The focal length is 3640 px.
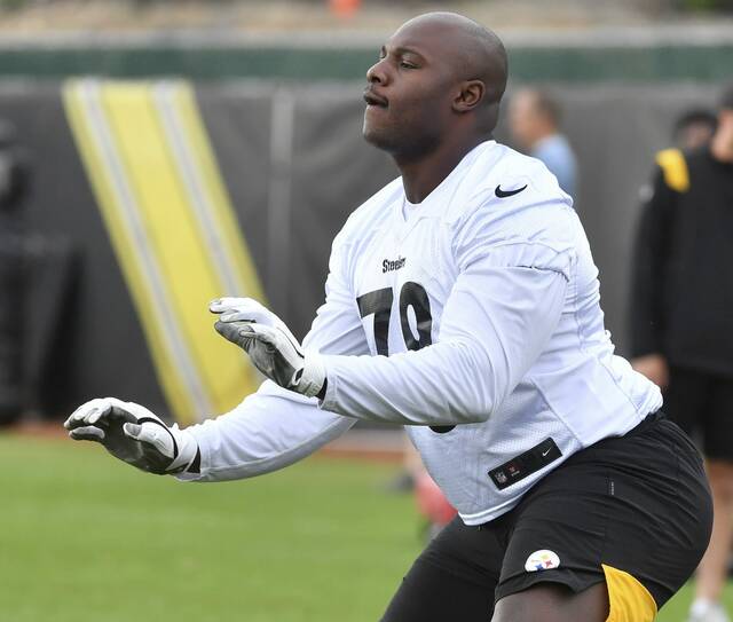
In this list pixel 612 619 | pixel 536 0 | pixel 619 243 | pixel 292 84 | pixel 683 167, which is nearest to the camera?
pixel 612 619

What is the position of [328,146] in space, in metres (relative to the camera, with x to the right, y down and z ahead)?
(-0.31, -1.35, 29.89)

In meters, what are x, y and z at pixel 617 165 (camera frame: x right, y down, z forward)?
(1.89, -1.09, 27.37)

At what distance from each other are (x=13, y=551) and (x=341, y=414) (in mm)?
11136

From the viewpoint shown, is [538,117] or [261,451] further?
[538,117]

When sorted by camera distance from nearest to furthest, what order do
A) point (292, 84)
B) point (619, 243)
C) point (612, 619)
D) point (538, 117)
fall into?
point (612, 619) → point (538, 117) → point (619, 243) → point (292, 84)

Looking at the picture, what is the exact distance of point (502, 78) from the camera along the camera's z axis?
8.87 metres

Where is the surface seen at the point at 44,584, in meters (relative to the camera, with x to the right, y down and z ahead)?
(-1.50, 1.28, 16.97)

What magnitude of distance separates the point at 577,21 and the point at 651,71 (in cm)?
2141

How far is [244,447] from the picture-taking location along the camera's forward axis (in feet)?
30.2

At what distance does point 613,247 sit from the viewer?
27281mm

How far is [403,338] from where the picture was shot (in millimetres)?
8898

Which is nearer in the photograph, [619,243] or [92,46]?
[619,243]

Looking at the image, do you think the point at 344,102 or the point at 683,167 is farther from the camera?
the point at 344,102

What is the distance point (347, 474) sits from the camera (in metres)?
26.5

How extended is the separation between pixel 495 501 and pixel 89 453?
2012 cm

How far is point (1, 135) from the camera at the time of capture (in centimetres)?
3164

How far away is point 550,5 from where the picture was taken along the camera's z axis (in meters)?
53.8

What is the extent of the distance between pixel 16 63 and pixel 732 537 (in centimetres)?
1982

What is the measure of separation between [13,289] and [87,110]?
5.76 ft

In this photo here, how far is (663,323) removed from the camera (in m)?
16.3

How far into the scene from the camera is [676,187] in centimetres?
1600

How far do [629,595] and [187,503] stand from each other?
48.1 feet
